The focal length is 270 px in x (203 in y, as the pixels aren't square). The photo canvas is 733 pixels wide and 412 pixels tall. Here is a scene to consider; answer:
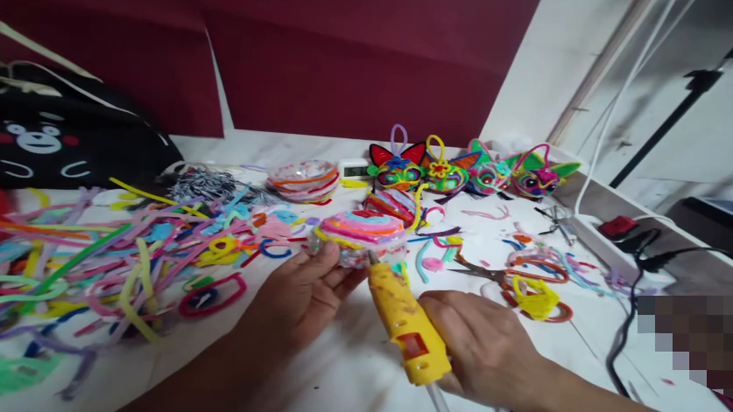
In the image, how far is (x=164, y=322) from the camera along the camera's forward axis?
278mm

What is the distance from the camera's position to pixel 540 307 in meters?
0.28

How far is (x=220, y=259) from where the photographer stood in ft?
1.15

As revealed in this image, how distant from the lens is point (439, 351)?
0.17 metres

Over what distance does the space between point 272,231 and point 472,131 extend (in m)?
0.51

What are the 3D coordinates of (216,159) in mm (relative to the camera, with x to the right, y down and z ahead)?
(-301, -123, 614)

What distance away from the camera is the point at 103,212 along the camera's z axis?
44.1cm

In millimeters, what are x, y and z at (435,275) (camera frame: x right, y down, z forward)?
(93, 123, 348)

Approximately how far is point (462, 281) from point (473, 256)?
5.9cm

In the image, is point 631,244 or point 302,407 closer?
point 302,407

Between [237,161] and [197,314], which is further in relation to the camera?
[237,161]

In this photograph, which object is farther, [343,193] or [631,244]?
[343,193]

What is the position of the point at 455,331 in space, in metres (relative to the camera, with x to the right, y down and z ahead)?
(0.060, 0.113, 0.173)

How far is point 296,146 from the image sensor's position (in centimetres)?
56.8

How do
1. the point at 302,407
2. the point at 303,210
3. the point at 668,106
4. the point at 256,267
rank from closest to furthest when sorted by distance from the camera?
the point at 302,407 → the point at 256,267 → the point at 303,210 → the point at 668,106

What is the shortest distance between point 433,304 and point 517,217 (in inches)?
14.80

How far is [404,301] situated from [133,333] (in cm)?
25.2

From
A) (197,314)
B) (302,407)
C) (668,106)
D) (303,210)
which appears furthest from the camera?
(668,106)

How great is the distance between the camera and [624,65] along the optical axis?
468 millimetres

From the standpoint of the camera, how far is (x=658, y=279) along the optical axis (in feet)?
1.02

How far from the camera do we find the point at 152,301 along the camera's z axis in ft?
0.93

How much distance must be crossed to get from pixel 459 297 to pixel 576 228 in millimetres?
379

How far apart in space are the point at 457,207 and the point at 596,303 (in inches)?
11.19
